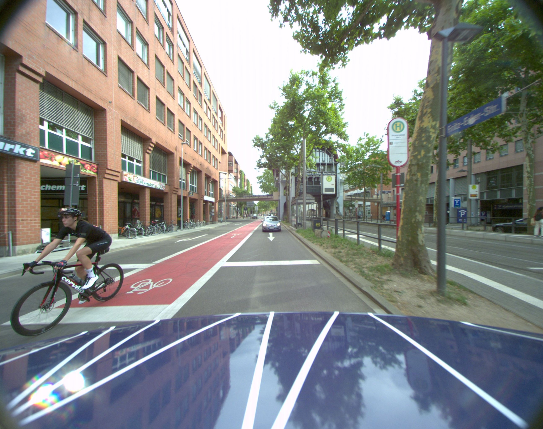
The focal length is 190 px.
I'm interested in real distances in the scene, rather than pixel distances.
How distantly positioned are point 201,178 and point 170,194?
804 cm

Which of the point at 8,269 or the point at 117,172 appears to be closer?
the point at 8,269

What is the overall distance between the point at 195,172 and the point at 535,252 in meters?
28.6

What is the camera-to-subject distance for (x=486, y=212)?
25.5m

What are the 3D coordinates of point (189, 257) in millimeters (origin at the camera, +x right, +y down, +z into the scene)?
(-3389, 1679, 7820)

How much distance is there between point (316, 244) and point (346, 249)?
2058 millimetres

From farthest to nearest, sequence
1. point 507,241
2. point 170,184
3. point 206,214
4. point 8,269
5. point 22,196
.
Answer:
point 206,214 → point 170,184 → point 507,241 → point 22,196 → point 8,269

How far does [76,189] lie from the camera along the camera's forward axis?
28.5ft

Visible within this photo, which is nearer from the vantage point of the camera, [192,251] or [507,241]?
[192,251]

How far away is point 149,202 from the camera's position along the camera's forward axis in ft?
49.4

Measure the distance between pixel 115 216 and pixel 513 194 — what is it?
3803cm

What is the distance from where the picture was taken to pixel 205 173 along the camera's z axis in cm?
2686

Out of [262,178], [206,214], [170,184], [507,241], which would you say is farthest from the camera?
[262,178]

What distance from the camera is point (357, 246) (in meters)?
7.75

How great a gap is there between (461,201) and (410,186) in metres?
32.9

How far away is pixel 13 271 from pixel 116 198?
671cm

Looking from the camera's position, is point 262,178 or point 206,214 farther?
point 262,178

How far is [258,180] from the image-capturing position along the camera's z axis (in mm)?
63619

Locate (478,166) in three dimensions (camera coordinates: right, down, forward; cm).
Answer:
(2670, -650, 2468)

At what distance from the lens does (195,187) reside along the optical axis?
2495 cm

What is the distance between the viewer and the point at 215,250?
918cm

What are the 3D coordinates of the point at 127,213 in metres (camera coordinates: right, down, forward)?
(-16.53, -0.33, 21.66)

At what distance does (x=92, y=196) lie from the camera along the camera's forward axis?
34.4 ft
